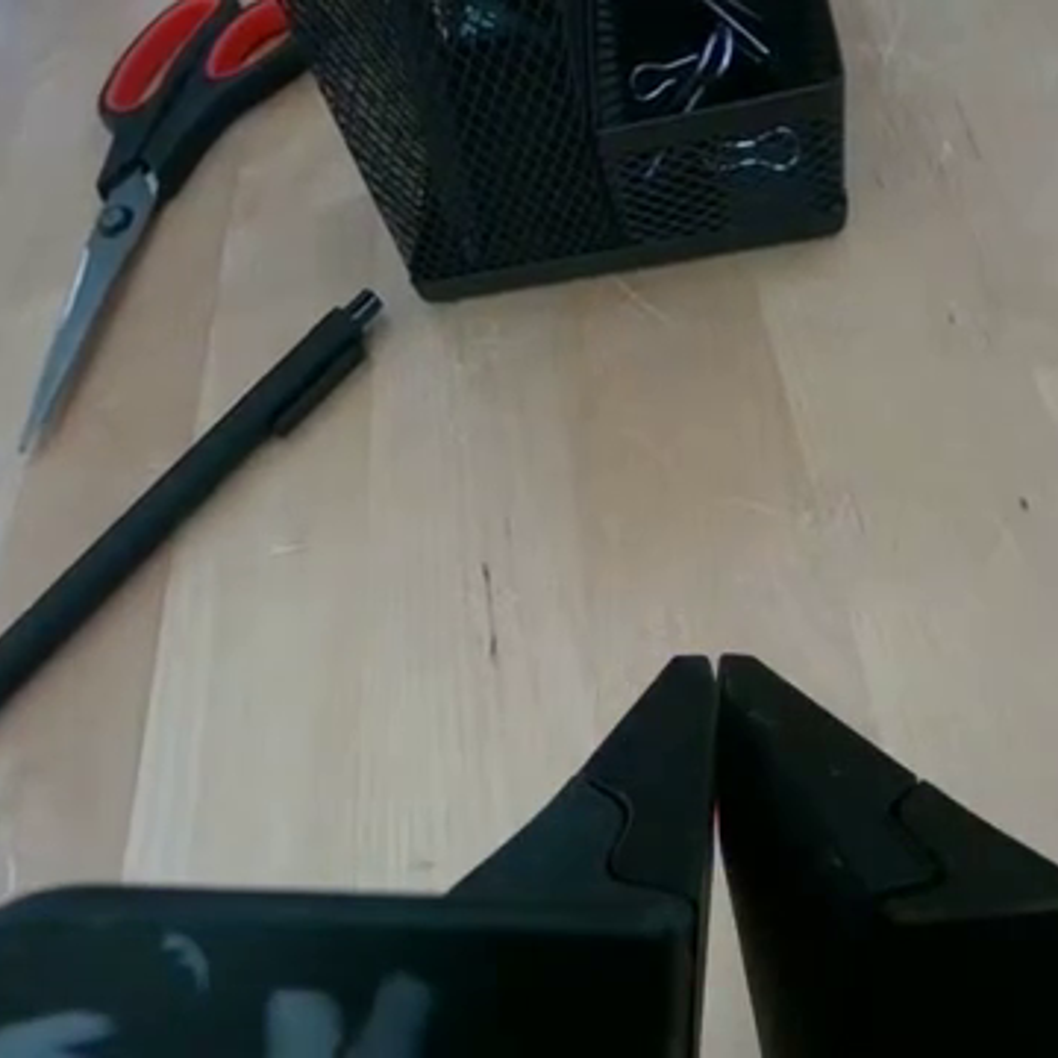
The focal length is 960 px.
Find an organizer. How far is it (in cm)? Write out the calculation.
Position in the image: (542, 186)
Opposite edges: (351, 149), (841, 149)
Size in the image = 841 - 351 = 490 px
True size ≈ 10.4 cm
Depth = focal length * true size / size in the image = 960 * 10.4 / 490 = 20.4 cm
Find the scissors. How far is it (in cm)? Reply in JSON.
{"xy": [216, 54], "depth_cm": 30.8}
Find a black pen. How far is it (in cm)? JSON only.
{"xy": [292, 386], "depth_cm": 22.3}
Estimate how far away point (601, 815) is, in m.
0.067
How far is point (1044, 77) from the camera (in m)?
0.228
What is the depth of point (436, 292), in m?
0.232
